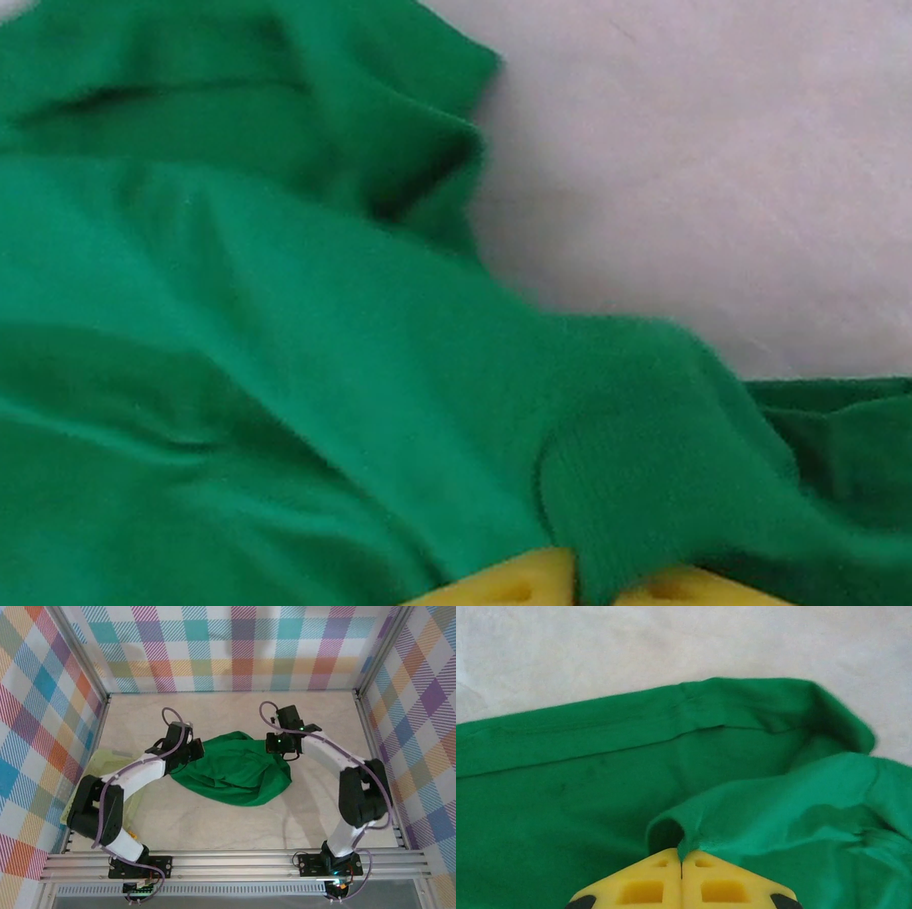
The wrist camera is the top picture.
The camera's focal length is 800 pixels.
left/right shift for the t-shirt near (242,349) (centimeters): 6.5 to the left
remaining stroke from the jaw tips to the t-shirt near (242,349) (centimeters): 6.2
